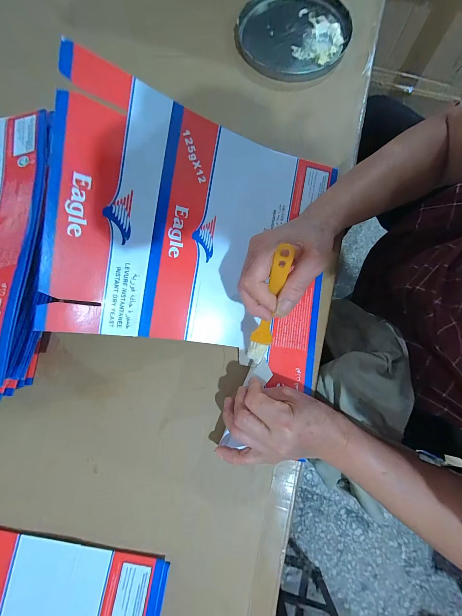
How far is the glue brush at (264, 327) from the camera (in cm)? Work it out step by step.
Opposite edges: (287, 244), (254, 363)
Physical span across the view ≈ 11.9 cm
Span in pixels = sqrt((287 - 254)^2 + (363 - 244)^2) = 123 px
Focal length ≈ 250 px
Depth = focal length * physical span / span in pixels = 250 * 11.9 / 123 = 24.2 cm
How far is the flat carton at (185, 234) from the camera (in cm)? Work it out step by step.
Opposite edges: (44, 211), (331, 277)
Physical span across the view ≈ 30.1 cm
Span in pixels = sqrt((331 - 44)^2 + (277 - 211)^2) = 294 px
Depth = focal length * physical span / span in pixels = 250 * 30.1 / 294 = 25.6 cm
